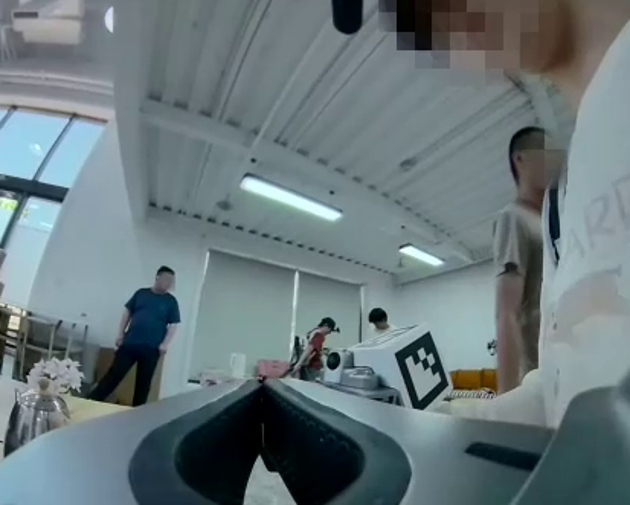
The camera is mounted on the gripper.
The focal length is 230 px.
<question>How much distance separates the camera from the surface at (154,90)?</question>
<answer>1.413 m</answer>
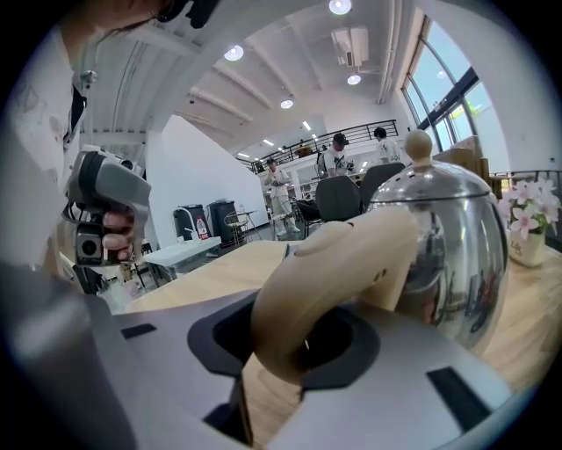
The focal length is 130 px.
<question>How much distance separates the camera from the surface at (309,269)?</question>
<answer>0.068 m</answer>
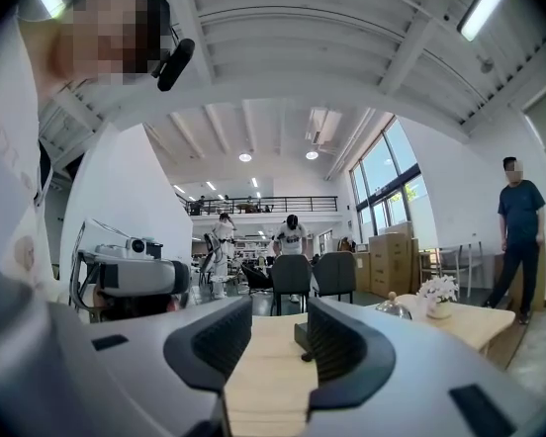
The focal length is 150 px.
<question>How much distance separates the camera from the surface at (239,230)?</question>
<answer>6.417 m</answer>
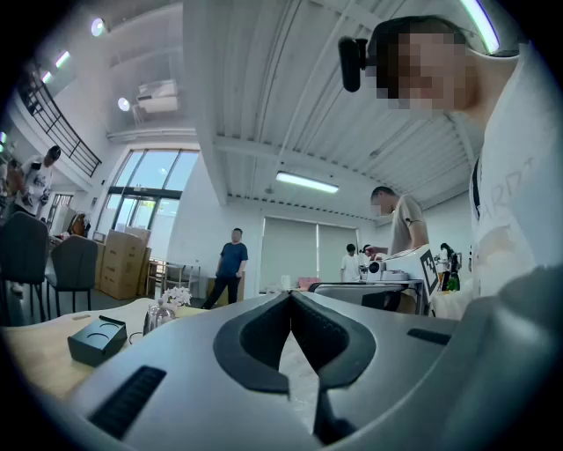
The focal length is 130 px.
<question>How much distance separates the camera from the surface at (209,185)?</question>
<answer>3.325 m</answer>
